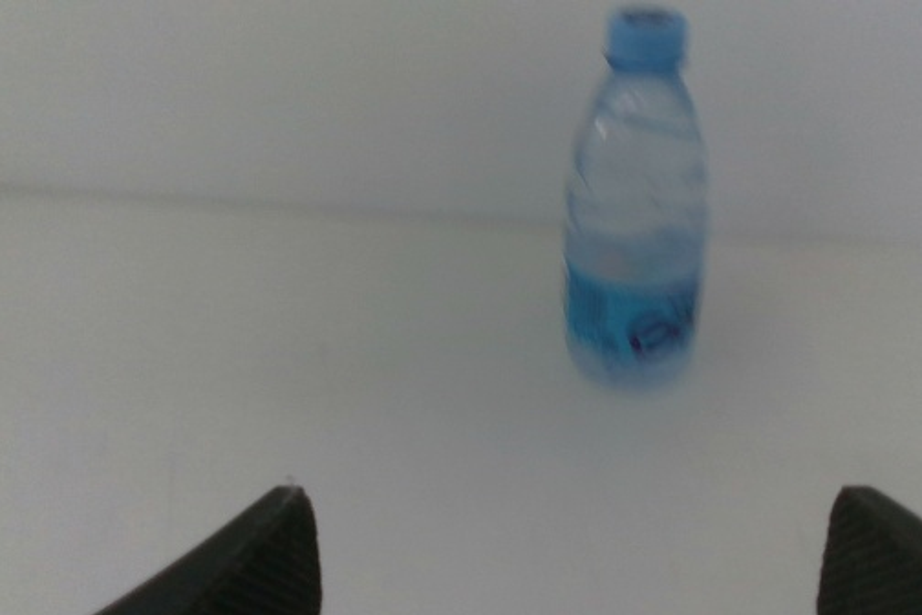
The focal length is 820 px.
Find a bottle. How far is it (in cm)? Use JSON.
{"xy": [639, 216], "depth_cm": 35.9}
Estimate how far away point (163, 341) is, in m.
0.440
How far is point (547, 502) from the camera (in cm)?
34.6
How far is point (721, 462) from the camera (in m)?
0.365
